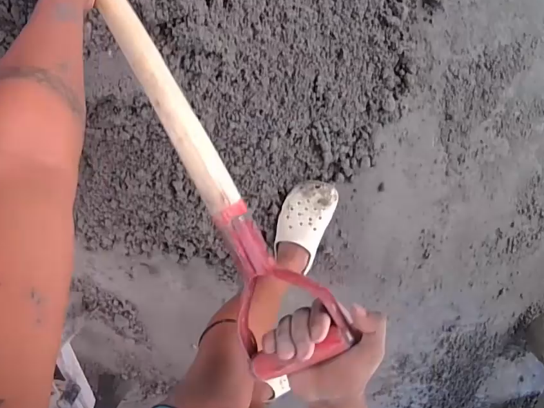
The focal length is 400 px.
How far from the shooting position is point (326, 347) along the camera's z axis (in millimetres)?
367

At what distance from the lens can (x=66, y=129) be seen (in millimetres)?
254

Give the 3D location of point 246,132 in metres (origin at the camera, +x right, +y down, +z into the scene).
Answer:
(-0.049, -0.143, 0.794)

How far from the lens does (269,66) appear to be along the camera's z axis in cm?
70.9

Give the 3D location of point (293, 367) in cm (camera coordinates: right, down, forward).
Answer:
(2.8, 16.0, 37.5)

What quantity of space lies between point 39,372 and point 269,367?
273mm

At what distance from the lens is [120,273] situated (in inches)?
49.79

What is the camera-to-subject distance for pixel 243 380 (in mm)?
573

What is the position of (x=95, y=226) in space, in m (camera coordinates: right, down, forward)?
(-0.528, 0.069, 1.116)

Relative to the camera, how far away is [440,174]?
0.957 meters

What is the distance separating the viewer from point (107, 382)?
0.527m

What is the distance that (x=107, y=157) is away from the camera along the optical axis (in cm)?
79.7

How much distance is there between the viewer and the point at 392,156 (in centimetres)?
95.6
